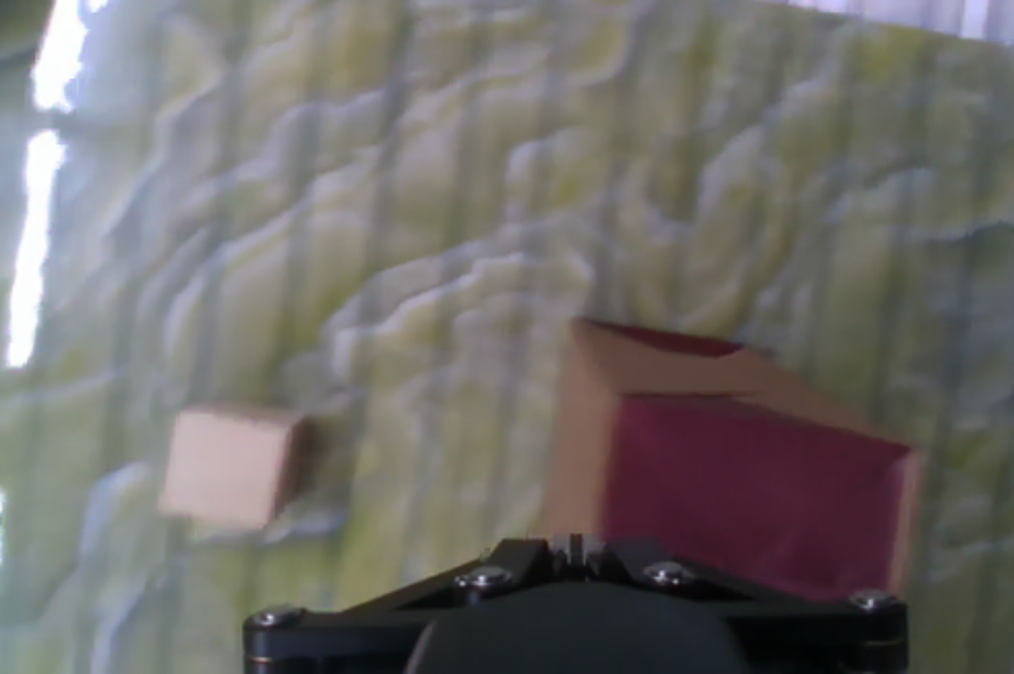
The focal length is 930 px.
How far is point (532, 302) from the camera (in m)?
0.499
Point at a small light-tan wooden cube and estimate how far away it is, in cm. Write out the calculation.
Position in the image: (228, 480)
Edges: (171, 452), (292, 476)
Size in pixels = √((292 − 171)² + (476 − 452)²) = 123 px
Actual size ≈ 5.6 cm
Distance = focal length × actual size ÷ size in pixels = 930 × 5.6 ÷ 123 = 42.3 cm
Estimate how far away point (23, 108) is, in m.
0.473
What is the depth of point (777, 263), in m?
0.509
